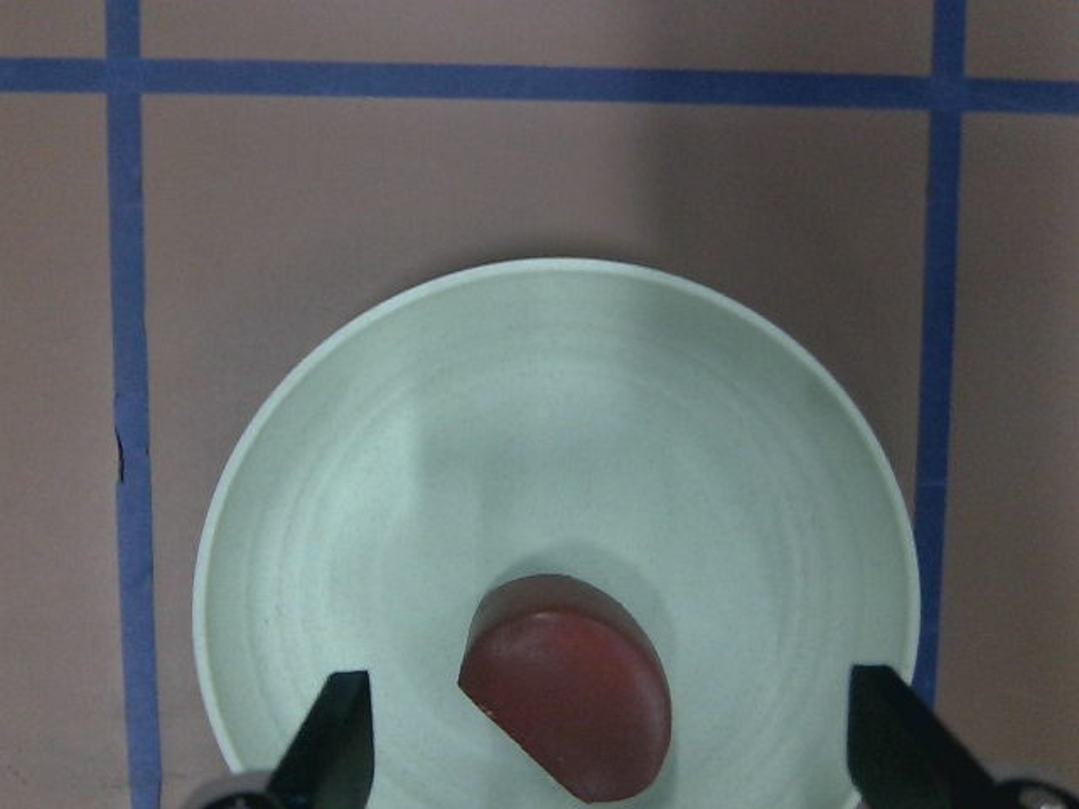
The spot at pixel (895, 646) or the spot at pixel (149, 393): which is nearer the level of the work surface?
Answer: spot at pixel (149, 393)
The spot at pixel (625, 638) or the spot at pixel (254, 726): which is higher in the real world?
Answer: spot at pixel (625, 638)
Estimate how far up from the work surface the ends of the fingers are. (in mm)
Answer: 81
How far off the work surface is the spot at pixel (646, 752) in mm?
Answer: 40
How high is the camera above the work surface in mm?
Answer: 236
